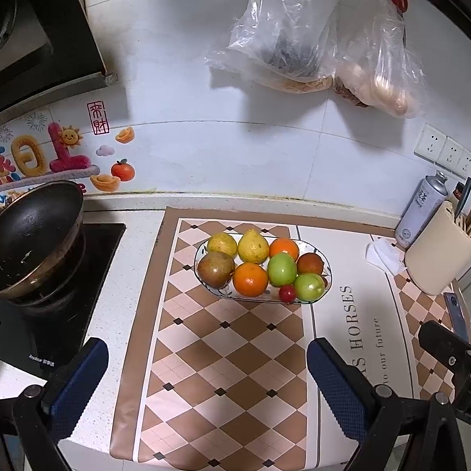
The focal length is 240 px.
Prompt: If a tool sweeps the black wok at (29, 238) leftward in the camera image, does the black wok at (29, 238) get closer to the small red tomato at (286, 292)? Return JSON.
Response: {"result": "no"}

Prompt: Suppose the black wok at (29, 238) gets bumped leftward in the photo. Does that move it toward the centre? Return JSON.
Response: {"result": "no"}

